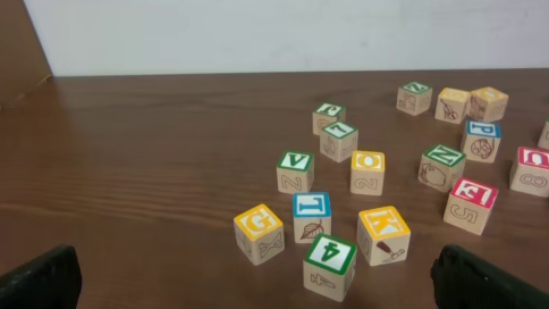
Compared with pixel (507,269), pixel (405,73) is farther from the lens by 29.6 cm.
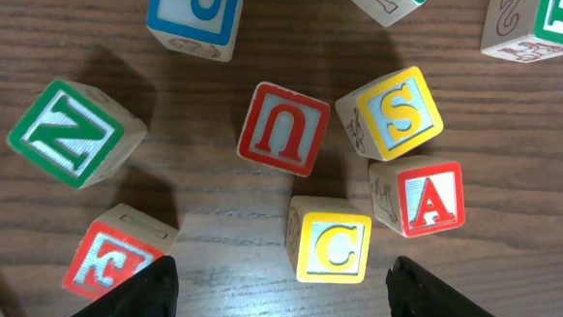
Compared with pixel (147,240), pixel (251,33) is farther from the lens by 2.4 cm.
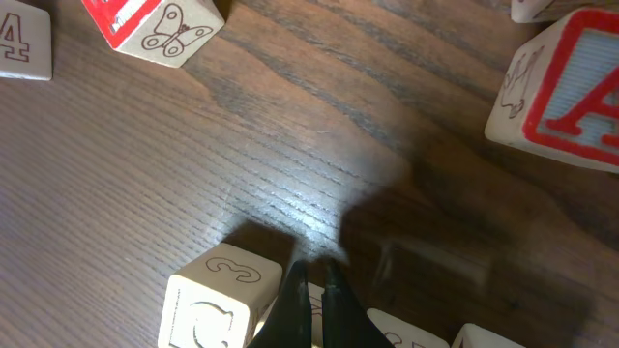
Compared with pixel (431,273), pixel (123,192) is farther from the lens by 3.2 cm.
